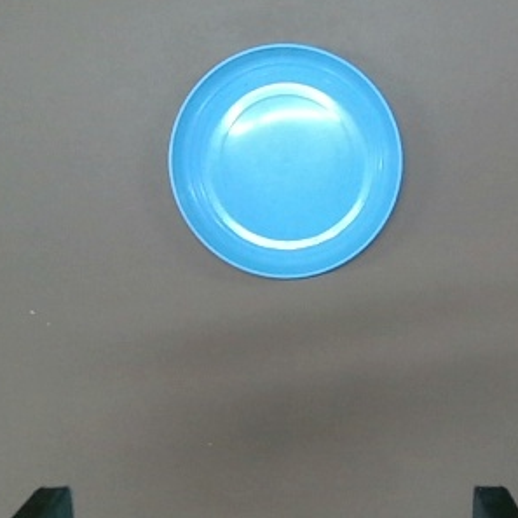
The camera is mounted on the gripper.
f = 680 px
**Question:** How much is the width of the blue plate at 286,143?
[1] 198mm
[2] 42mm
[3] 92mm
**Answer:** 1

**Question:** i need the depth for the blue plate at 286,143
[1] 592mm
[2] 321mm
**Answer:** 1

